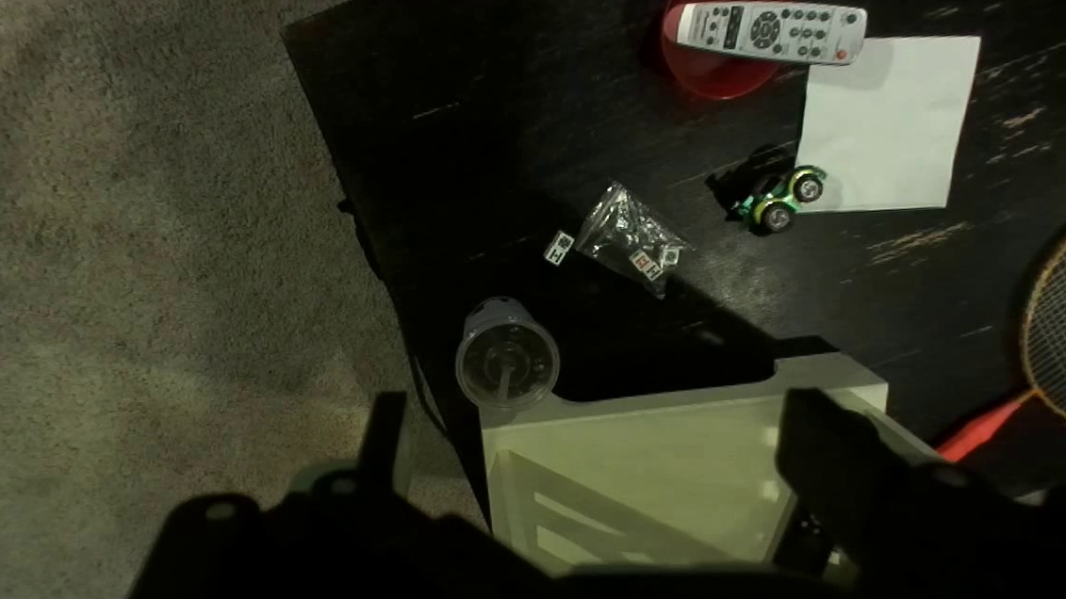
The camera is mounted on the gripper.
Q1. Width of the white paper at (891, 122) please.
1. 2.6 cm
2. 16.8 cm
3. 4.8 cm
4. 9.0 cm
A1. 2

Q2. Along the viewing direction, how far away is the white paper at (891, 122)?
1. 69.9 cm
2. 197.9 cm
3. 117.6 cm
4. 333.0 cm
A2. 1

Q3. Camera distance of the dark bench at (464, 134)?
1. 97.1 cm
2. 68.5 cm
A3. 2

